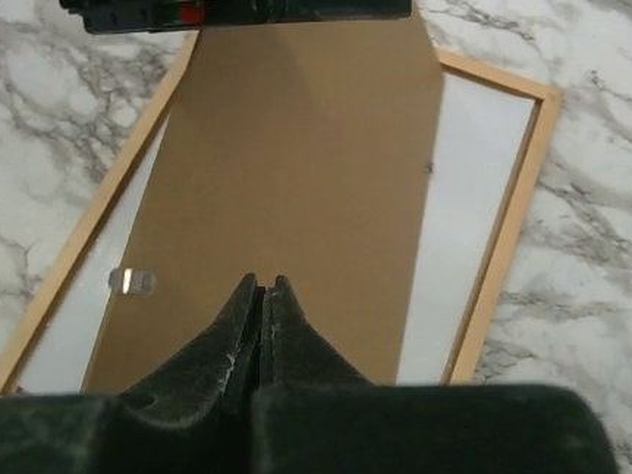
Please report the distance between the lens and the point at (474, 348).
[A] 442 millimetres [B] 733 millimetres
[A]
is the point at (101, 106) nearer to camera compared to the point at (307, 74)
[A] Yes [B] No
[B]
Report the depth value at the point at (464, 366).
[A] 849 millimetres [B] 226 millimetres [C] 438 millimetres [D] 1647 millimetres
[C]
